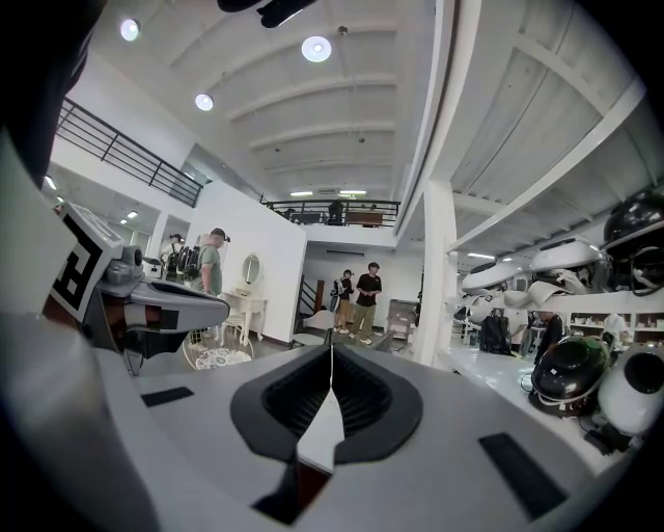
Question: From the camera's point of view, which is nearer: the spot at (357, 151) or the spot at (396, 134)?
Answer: The spot at (396, 134) is nearer.

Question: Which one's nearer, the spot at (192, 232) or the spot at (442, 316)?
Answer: The spot at (442, 316) is closest.

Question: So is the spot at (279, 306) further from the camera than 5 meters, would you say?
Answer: no

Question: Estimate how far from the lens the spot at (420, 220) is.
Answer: 2.26 meters, roughly.

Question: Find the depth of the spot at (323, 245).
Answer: 4.99 meters from the camera.

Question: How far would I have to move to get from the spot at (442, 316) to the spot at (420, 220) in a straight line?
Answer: roughly 1.69 meters

